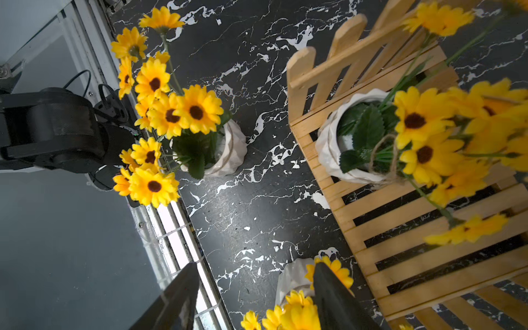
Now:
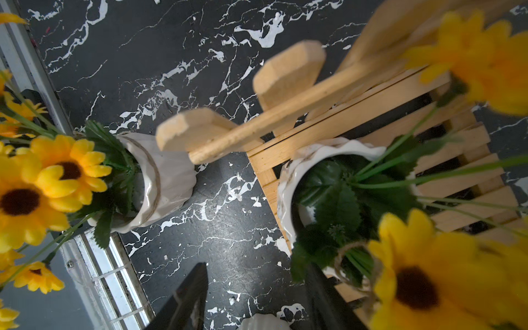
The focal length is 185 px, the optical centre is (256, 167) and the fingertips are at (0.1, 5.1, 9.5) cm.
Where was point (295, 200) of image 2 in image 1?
[337, 133]
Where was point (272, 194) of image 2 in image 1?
[311, 152]
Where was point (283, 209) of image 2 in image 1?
[330, 138]
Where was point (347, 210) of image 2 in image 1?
[374, 127]
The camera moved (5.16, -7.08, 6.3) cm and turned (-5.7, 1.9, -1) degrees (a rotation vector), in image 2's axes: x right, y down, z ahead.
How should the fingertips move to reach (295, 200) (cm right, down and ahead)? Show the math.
Match in image 1: (337, 133)
Lens distortion: small
Without the rotation = (337, 133) rotated by (5.7, -1.9, 1) degrees = (332, 116)
Shift in y = 116 - 200 = -84 px
Pixels from centre = 116 - 167 = -51 px
Depth = (focal length × move down - pixels from centre × move ahead) / shift = (185 × (-7.08) - (-51) × 6.3) / (-84) = (-1309.8 - (-321.3)) / (-84) = -988.5 / (-84) = 11.8 cm
Right of the camera = (x - centre x) × depth / focal length = (295 - 256) × 11.8 / 185 = 2.5 cm
Down from the camera = (y - centre y) × depth / focal length = (200 - 167) × 11.8 / 185 = 2.1 cm
From the fingertips = (right, down, depth) - fingertips = (2.5, 2.1, 11.8) - (0.1, 5.1, 9.5) = (2.4, -3.0, 2.3) cm
Is that point where the fingertips would close? no
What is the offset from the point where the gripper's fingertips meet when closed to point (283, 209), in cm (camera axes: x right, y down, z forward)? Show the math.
Match in image 1: (330, 138)
Lens distortion: small
Without the rotation = (330, 138) rotated by (5.7, -1.9, 1) degrees = (325, 121)
Shift in y = 121 - 209 = -88 px
Pixels from centre = 121 - 167 = -46 px
Depth = (focal length × move down - pixels from centre × move ahead) / shift = (185 × (-7.08) - (-46) × 6.3) / (-88) = (-1309.8 - (-289.8)) / (-88) = -1020 / (-88) = 11.6 cm
Right of the camera = (x - centre x) × depth / focal length = (283 - 256) × 11.6 / 185 = 1.7 cm
Down from the camera = (y - centre y) × depth / focal length = (209 - 167) × 11.6 / 185 = 2.6 cm
From the fingertips = (right, down, depth) - fingertips = (1.7, 2.6, 11.6) - (0.1, 5.1, 9.5) = (1.6, -2.5, 2.1) cm
Is that point where the fingertips would close? no
